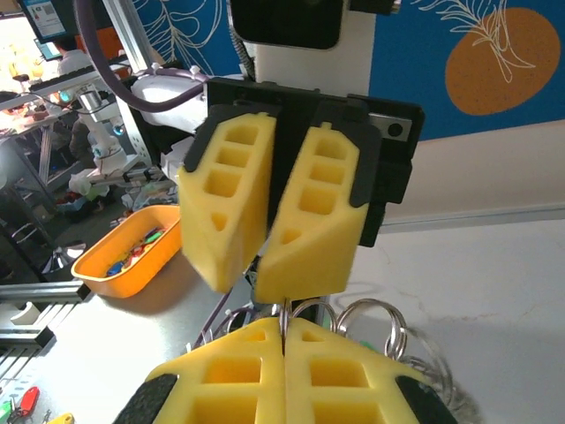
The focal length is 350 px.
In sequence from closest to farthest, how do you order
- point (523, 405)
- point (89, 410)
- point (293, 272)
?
point (293, 272) → point (523, 405) → point (89, 410)

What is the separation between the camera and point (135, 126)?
42.0cm

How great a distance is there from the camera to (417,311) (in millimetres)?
487

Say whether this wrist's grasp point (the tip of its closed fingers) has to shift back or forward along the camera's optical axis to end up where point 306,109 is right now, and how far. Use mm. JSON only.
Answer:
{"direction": "forward", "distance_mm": 48}

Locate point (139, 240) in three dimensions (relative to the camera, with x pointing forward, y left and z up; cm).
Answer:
(81.9, 33.3, -6.8)

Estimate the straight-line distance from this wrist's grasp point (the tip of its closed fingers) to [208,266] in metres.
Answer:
0.03

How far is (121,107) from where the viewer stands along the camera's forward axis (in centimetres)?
42.6

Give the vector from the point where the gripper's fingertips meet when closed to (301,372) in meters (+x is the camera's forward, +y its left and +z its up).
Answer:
(-0.029, -0.003, 0.003)

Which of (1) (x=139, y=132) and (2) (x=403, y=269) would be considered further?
(2) (x=403, y=269)

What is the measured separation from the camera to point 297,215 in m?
0.10

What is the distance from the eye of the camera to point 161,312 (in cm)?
61.6

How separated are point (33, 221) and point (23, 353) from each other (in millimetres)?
2670

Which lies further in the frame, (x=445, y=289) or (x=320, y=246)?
(x=445, y=289)

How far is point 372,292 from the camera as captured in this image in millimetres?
535

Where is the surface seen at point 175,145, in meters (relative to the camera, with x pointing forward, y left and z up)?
(0.457, 0.139, 0.088)

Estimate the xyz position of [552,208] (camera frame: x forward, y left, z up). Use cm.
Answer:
(61.2, -48.4, 0.7)

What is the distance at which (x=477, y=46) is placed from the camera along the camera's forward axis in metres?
0.54

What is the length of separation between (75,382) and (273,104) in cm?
58.7

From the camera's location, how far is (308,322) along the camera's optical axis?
0.09 metres

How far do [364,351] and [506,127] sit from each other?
26.25 inches

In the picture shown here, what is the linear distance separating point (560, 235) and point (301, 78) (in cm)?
57.9

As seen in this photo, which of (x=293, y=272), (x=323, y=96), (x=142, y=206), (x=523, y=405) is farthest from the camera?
(x=142, y=206)

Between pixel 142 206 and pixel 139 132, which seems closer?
pixel 139 132

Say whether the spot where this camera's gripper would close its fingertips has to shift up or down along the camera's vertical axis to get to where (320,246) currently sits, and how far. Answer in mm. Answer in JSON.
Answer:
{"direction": "up", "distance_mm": 24}

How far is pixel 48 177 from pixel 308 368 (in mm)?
4088

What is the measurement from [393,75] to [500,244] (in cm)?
32.7

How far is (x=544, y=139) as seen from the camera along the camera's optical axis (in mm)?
597
